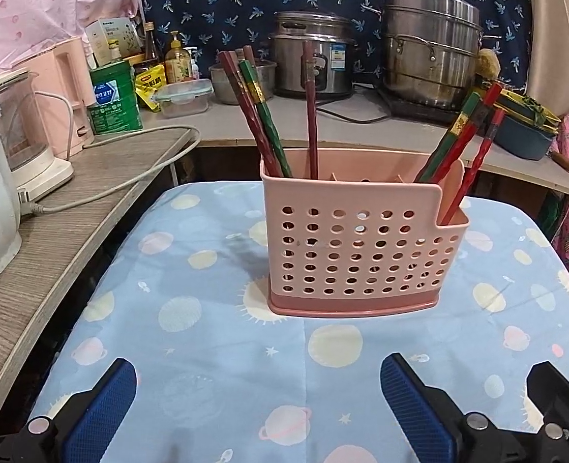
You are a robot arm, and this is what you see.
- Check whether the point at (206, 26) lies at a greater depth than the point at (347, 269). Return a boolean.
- true
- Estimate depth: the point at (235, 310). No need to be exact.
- 306 mm
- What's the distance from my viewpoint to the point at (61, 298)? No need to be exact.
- 253 mm
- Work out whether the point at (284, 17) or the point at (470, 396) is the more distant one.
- the point at (284, 17)
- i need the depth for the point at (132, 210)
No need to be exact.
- 446 mm
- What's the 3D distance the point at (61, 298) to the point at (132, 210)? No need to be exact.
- 217 mm
